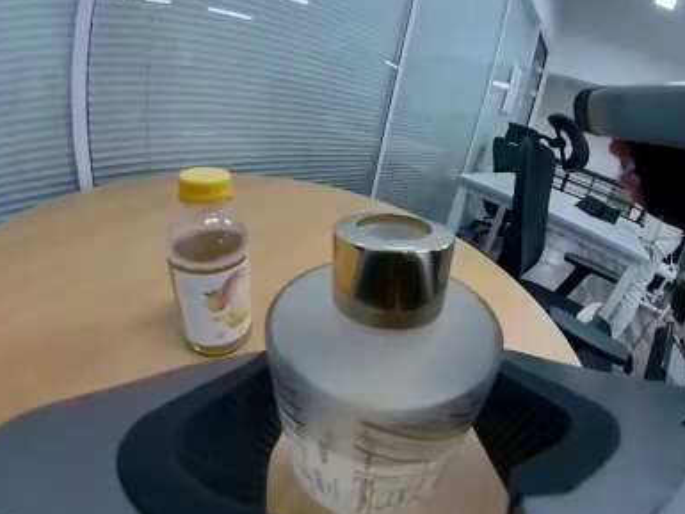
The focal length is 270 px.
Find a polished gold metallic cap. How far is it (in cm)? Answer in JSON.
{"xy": [388, 258], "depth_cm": 5.0}
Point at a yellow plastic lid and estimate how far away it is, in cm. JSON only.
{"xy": [198, 185], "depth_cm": 17.1}
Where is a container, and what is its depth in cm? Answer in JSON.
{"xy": [207, 239], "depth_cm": 18.7}
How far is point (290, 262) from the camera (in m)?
0.399
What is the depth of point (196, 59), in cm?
55.2
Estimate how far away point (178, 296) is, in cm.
19.2
